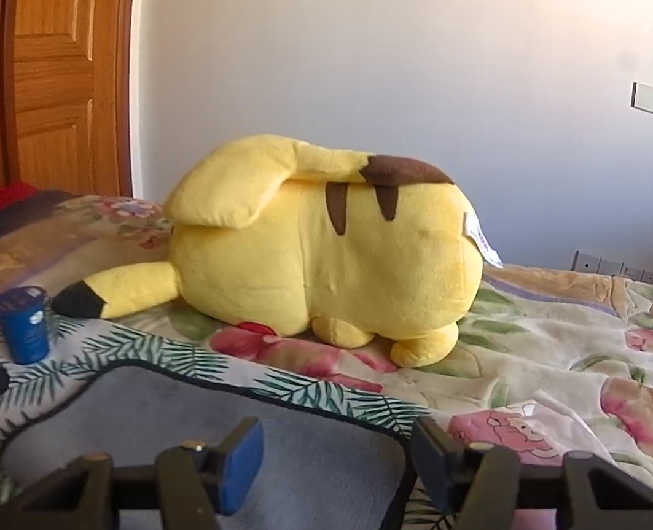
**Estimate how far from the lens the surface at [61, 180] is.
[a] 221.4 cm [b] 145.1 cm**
b

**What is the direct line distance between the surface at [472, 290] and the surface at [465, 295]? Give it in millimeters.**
10 mm

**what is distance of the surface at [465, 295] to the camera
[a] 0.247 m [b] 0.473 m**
b

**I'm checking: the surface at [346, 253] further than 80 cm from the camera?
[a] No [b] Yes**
a

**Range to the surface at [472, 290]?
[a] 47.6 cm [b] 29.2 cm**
a

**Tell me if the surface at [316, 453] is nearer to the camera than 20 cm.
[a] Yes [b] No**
b

